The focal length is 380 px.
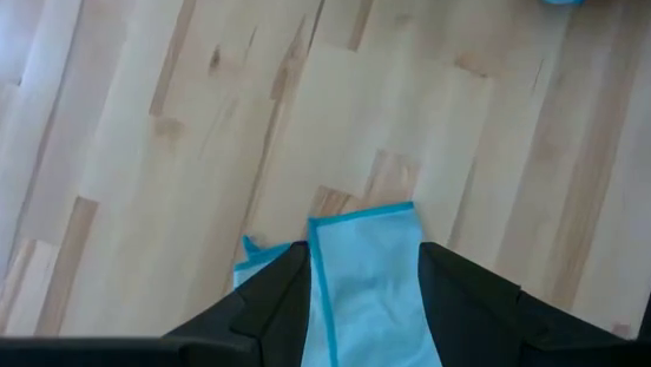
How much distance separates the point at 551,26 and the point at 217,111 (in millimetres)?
320

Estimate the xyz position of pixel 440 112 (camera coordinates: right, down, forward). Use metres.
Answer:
(0.106, -0.065, 0.352)

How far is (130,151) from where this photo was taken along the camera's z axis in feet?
1.21

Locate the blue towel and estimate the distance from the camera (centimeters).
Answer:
[362, 318], 33.6 centimeters

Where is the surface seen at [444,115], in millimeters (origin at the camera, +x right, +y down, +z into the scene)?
(109, -63, 352)

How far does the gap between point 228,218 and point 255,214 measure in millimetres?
26

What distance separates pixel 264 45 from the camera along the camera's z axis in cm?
36.4

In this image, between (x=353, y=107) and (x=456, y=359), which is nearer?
(x=456, y=359)

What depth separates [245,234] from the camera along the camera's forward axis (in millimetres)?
358

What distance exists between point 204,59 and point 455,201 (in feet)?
0.89

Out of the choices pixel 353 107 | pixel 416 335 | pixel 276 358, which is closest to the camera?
pixel 276 358

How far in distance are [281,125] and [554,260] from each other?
280 millimetres

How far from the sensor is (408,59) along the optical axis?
0.36 m

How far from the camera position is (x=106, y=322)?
0.36 meters

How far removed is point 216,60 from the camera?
366 mm

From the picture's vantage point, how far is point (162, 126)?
1.202 feet

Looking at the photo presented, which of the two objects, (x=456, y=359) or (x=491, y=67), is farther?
(x=491, y=67)

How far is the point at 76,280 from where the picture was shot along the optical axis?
1.201ft
